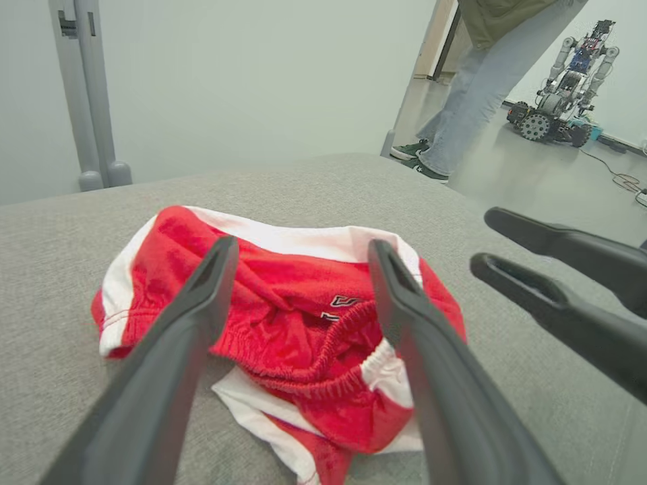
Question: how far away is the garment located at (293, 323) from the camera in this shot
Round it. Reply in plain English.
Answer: The image puts the garment located at (293, 323) at a depth of 19 centimeters.

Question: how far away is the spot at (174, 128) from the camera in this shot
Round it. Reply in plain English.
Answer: The image puts the spot at (174, 128) at a depth of 64 centimeters.

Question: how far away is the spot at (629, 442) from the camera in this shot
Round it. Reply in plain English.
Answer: The image puts the spot at (629, 442) at a depth of 25 centimeters.

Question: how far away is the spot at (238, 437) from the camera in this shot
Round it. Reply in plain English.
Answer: The image puts the spot at (238, 437) at a depth of 16 centimeters.

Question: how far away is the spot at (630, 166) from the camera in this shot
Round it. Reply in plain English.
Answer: The image puts the spot at (630, 166) at a depth of 244 centimeters.

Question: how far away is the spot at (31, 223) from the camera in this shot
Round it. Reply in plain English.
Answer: The image puts the spot at (31, 223) at a depth of 24 centimeters.

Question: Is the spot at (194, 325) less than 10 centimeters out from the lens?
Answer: Yes.

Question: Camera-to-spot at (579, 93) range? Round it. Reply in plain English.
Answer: Seen from the camera, the spot at (579, 93) lies at a depth of 247 centimeters.

